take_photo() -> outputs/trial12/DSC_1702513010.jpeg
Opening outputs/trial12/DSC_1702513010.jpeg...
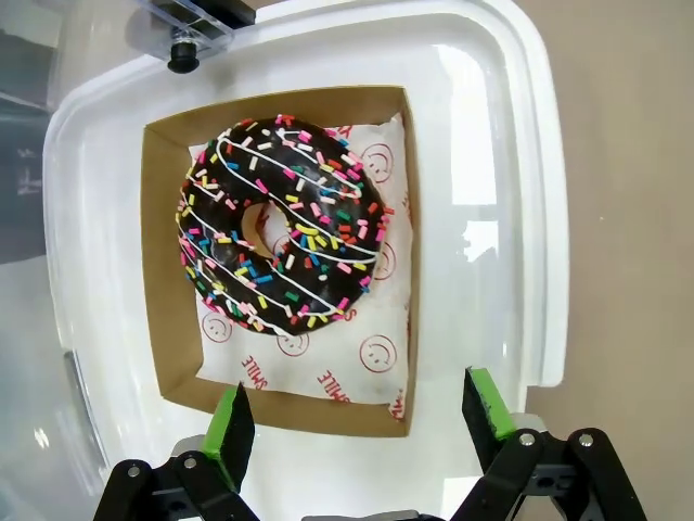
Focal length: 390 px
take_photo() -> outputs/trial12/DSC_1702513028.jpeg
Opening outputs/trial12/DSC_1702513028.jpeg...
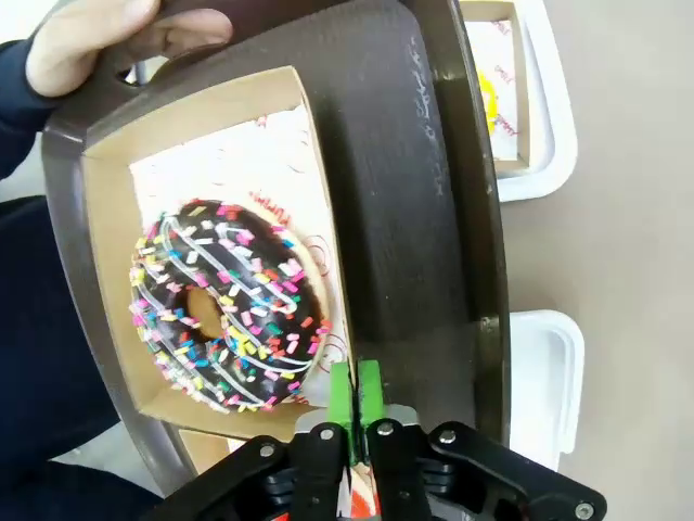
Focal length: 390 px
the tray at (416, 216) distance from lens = 15.8 centimeters.
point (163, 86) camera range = 18.6 centimeters.
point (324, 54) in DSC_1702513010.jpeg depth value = 16.5 centimeters.
